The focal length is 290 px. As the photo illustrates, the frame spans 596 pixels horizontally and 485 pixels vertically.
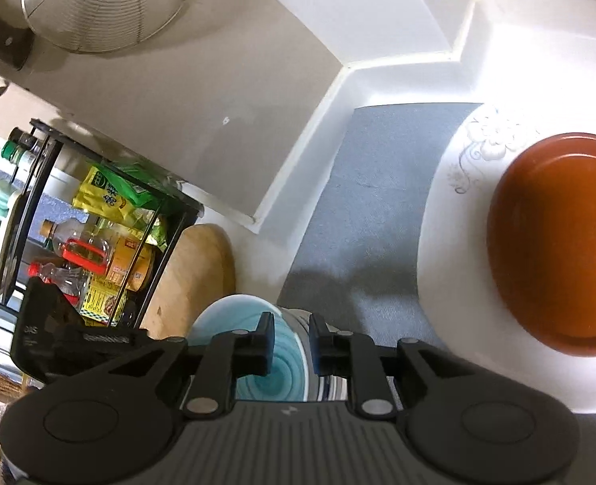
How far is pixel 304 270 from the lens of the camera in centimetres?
32.8

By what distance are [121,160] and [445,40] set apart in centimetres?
64.0

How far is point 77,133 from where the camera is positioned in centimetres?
47.4

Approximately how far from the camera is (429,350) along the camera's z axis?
0.081 m

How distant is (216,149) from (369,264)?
187 mm

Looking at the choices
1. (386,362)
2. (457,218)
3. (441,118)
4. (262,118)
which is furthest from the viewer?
(262,118)

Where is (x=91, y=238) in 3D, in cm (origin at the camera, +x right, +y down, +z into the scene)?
(-41.7, -1.1, 50.6)

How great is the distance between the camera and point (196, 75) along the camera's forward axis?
0.805 ft

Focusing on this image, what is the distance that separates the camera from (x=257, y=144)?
1.022 feet

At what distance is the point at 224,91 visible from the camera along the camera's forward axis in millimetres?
269

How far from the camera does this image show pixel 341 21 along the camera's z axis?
0.263m

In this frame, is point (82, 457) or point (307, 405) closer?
point (82, 457)

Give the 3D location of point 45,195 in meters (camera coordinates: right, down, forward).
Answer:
(-0.612, -0.120, 0.533)

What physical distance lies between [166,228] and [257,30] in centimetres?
42.1

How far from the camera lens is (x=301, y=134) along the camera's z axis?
34.1 cm

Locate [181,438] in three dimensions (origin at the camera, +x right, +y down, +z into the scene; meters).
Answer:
(-0.022, 0.036, 0.044)

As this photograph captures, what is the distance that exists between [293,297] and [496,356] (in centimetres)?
22.1

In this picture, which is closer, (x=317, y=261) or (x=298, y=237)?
(x=317, y=261)

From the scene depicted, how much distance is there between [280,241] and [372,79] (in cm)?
23.6

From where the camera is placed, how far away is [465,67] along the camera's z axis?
0.251m

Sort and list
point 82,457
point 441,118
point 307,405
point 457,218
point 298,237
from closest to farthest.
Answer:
point 82,457 → point 307,405 → point 457,218 → point 441,118 → point 298,237

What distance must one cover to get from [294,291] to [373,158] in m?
0.169
